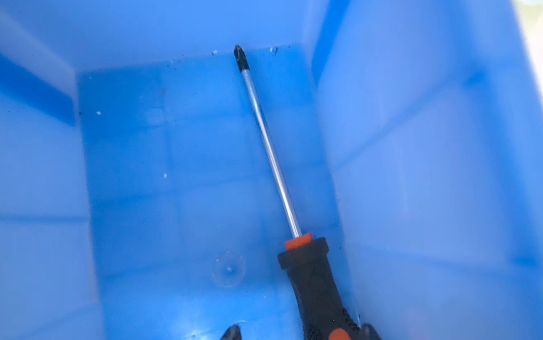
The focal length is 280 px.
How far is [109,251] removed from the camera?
0.485ft

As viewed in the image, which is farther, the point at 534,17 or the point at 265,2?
the point at 534,17

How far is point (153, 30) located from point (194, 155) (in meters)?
0.057

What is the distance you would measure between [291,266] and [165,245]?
6.6 centimetres

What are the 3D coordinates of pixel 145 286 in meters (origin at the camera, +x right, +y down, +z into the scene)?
(-0.062, 0.054, 0.145)

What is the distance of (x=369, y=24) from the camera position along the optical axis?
0.087m

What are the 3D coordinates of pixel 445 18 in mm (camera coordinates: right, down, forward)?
(35, -28, 54)

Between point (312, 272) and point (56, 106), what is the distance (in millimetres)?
140

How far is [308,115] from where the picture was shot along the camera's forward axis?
0.526 feet

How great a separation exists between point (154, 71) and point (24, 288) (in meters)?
0.108

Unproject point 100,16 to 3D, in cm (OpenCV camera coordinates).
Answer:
(-7.0, -6.0, 12.9)

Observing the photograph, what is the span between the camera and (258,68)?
0.164 metres

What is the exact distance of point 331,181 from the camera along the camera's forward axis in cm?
15.4

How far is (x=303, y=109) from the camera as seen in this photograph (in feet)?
0.528

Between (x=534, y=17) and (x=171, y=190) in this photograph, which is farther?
(x=534, y=17)

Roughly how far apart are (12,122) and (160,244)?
0.074 metres

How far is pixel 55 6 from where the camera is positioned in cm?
12.1

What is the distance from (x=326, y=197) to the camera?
15.3 cm

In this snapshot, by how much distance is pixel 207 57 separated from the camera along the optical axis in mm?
165

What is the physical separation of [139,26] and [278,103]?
72 millimetres

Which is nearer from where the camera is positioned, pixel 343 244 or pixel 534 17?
pixel 343 244
